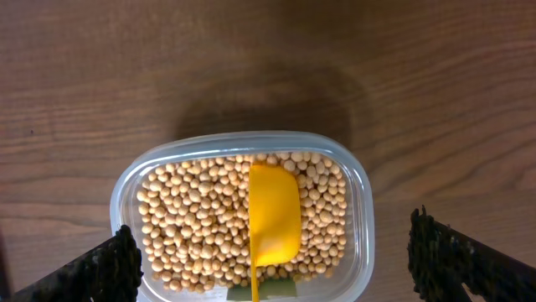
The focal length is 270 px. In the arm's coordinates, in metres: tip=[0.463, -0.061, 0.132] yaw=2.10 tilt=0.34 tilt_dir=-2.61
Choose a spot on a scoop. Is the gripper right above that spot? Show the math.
Scoop: at (274, 196)
Going straight down, the gripper lands at: (265, 197)
Error right in the picture ≈ 0.004 m
Error up in the picture ≈ 0.000 m
Picture right, in the arm's axes = (cos(yaw), sin(yaw)) = (cos(2.10), sin(2.10)) = (-0.505, 0.863)
Picture up, in the arm's axes = (-sin(yaw), cos(yaw)) = (-0.863, -0.505)
Move = error right × picture right + error up × picture up = 0.004 × (-0.505, 0.863) + 0.000 × (-0.863, -0.505) = (-0.002, 0.003) m
New position = tip + move = (0.463, -0.061) + (-0.002, 0.003) = (0.461, -0.058) m
Length of the move = √((-0.002)² + 0.003²) = 0.004 m
Lined up (within 0.02 m)? 0.004 < 0.02, so yes
